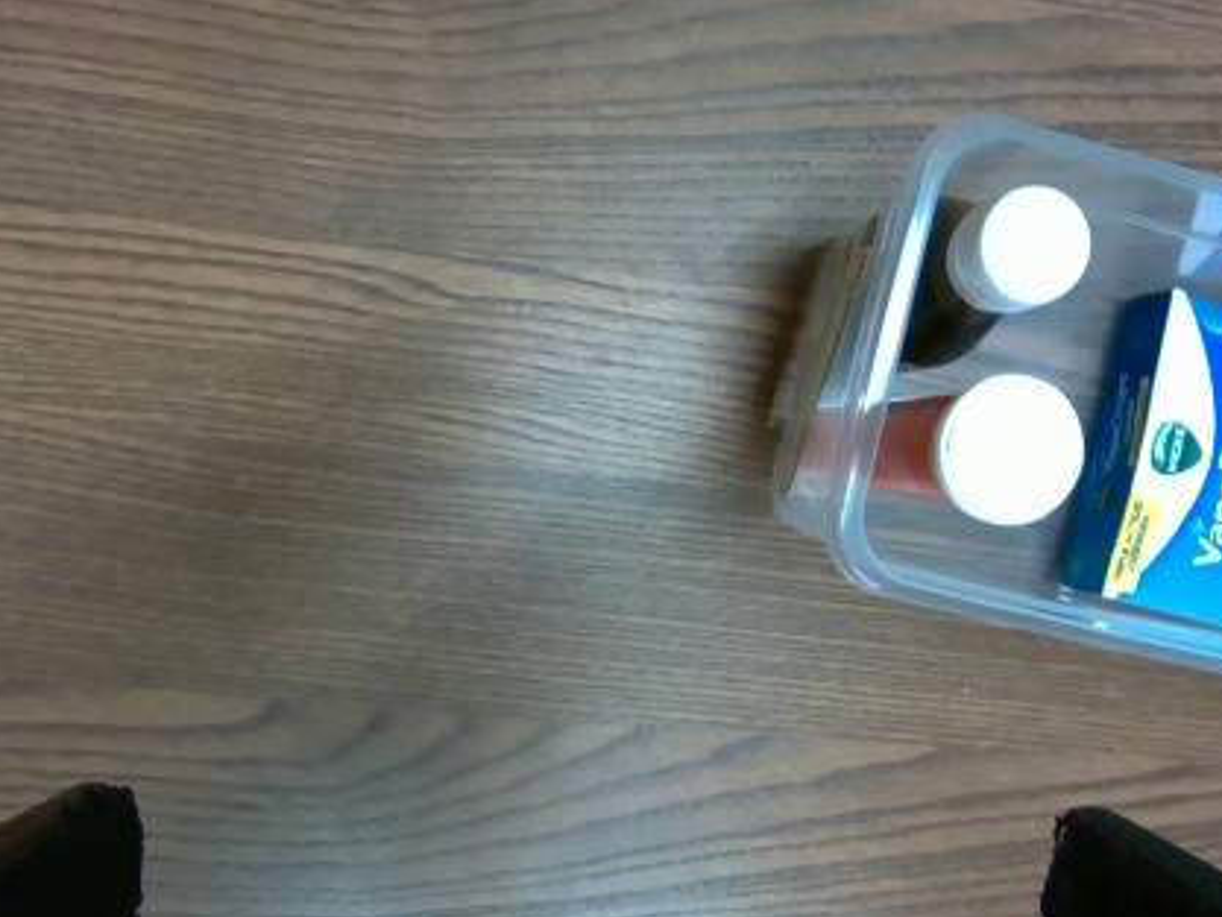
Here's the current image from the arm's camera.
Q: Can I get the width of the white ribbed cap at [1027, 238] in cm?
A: Best guess: 3.5 centimeters.
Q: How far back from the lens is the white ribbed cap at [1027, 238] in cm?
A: That's 23.5 centimeters.
